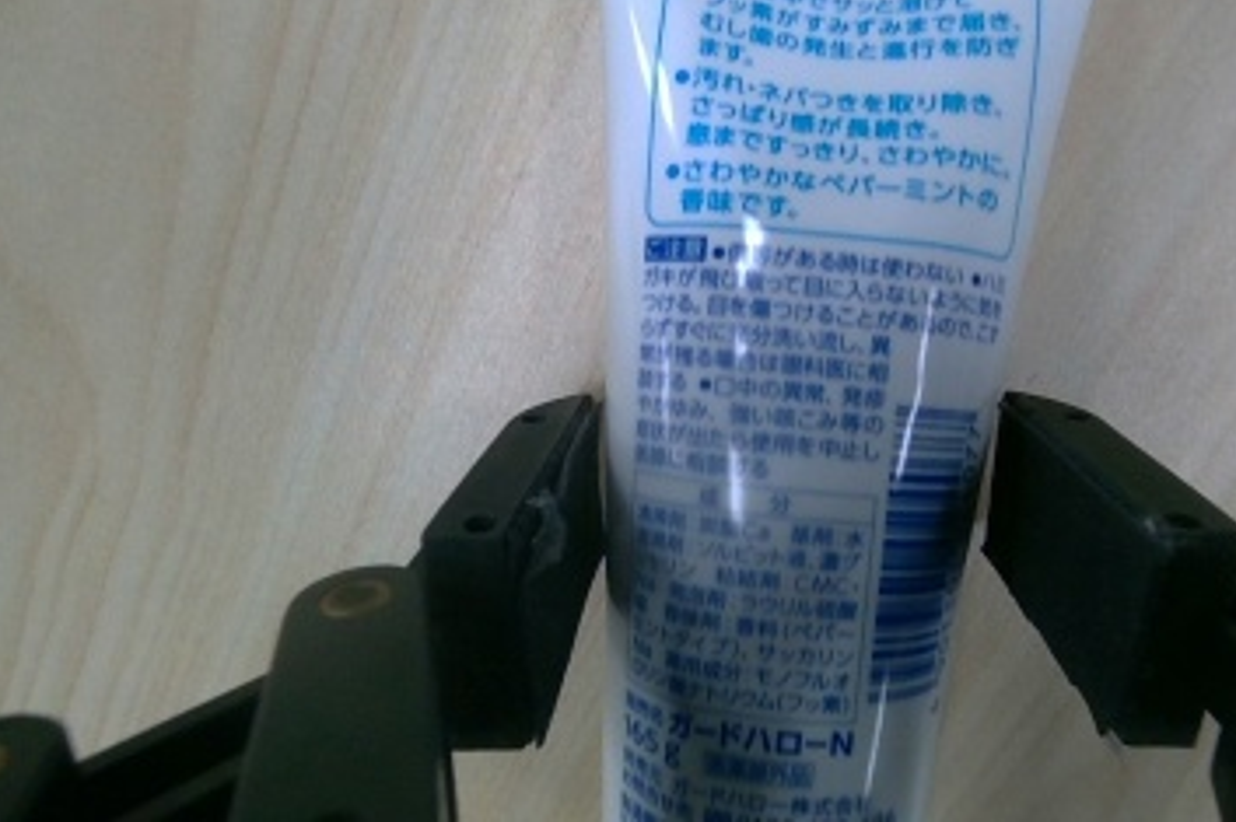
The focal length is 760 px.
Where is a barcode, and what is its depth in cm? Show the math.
Location: (940, 442)
Edge pixels: (909, 698), (939, 409)
Apparent size = sqrt((939 - 909)**2 + (698 - 409)**2) = 291 px
Real size ~ 2.8 cm
Depth = focal length * real size / apparent size = 760 * 2.8 / 291 = 7.3 cm
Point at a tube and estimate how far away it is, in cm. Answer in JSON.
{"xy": [835, 113], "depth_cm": 6.8}
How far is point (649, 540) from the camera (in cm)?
7.4
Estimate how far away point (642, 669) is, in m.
0.08
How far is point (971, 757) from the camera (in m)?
0.12
